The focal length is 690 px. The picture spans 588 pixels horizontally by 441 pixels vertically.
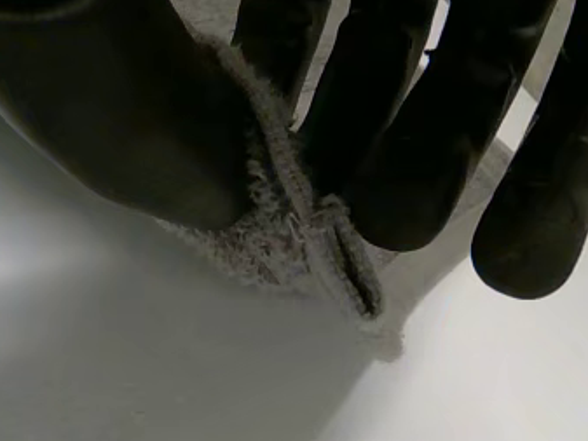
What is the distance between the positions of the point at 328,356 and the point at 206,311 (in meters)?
0.047

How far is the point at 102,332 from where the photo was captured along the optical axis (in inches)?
7.10

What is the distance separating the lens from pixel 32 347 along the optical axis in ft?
0.542

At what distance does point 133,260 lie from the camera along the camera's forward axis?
0.205 metres

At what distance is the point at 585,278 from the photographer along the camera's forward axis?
16.57 inches

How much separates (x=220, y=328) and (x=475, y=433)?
10.9 centimetres

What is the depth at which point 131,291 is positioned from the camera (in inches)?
7.73

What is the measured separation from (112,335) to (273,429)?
53 mm

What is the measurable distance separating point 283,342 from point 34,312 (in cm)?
8.0

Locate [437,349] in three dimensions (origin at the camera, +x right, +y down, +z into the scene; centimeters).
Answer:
(5.7, 5.2, 27.0)

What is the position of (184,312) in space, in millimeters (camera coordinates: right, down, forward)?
(-32, 28, 203)

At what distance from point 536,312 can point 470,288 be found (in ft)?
0.168

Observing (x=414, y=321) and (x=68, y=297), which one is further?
(x=414, y=321)

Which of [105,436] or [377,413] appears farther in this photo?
[377,413]

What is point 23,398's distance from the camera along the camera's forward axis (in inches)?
6.09

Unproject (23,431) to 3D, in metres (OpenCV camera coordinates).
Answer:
(-0.060, 0.047, 0.149)

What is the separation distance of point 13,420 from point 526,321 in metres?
0.254

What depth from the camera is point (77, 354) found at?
171mm

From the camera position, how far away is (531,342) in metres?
0.321

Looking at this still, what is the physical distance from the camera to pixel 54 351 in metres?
0.168
